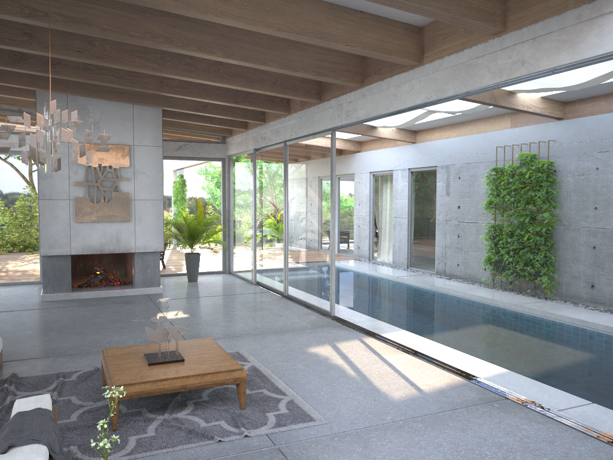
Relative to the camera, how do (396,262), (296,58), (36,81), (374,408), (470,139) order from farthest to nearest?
(396,262), (470,139), (36,81), (296,58), (374,408)

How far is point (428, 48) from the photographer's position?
5.39 metres

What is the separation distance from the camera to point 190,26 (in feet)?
18.6

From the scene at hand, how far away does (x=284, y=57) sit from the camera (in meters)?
6.14

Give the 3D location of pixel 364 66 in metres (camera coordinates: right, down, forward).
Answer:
(0.72, -2.02, 6.54)

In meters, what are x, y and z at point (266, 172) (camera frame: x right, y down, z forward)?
(-0.77, -1.11, 10.27)

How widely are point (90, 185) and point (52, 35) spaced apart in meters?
3.41

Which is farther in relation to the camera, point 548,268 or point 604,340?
point 548,268

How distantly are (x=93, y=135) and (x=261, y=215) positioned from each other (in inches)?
134

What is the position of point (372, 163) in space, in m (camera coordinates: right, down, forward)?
(1.80, -1.82, 14.57)

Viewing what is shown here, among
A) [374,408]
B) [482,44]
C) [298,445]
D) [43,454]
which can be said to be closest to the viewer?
[43,454]

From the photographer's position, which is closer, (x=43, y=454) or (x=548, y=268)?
(x=43, y=454)

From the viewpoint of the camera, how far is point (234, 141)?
11.6m

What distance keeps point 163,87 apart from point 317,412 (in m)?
5.52

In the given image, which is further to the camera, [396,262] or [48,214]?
[396,262]

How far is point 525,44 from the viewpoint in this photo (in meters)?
4.30

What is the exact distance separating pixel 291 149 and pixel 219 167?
11.9ft

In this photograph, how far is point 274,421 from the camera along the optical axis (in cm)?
410

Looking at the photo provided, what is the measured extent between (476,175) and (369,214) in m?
4.32

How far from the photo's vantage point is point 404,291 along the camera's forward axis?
10.3 m

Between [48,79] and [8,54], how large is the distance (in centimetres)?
126

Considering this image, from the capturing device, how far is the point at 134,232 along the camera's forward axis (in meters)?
9.53

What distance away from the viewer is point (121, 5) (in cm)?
539
